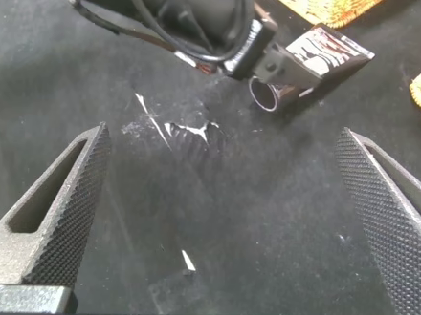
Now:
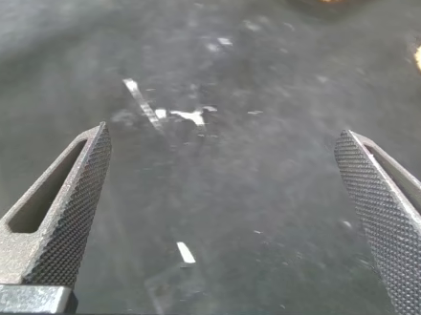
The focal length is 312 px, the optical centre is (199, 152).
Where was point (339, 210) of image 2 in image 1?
[334, 225]
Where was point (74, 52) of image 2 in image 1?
[86, 66]
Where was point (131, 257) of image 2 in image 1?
[135, 263]
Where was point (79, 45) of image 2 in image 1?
[91, 59]
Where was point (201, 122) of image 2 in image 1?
[205, 137]
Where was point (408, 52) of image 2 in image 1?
[402, 81]
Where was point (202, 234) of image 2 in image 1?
[205, 243]
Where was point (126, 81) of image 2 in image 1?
[137, 95]
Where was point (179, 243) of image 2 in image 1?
[183, 251]
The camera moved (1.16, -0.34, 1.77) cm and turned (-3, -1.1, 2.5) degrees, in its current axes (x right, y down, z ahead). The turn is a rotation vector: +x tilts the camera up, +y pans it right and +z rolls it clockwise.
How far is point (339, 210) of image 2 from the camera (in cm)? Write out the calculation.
Match in image 1: (334, 225)
Lens distortion: small
Corrected for the turn = (334, 225) rotated by (3, 1.1, -2.5) degrees = (342, 202)
Disparity in y = 202 − 210 = -8 px, too small to triangulate
Depth ≈ 25.2 cm
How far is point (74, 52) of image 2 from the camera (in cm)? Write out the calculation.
Match in image 1: (86, 66)
Lens distortion: small
Corrected for the turn = (86, 66) rotated by (3, 1.1, -2.5) degrees = (87, 54)
Disparity in x = 87 − 74 = 13 px
Pixels from centre = 87 − 199 = -112 px
Depth = (focal length × move right − pixels from centre × move ahead) ÷ disparity = (312 × 1.16 − (-112) × 1.77) ÷ 13 = (361.92 − (-198.24)) ÷ 13 = 560.16 ÷ 13 = 43.1 cm
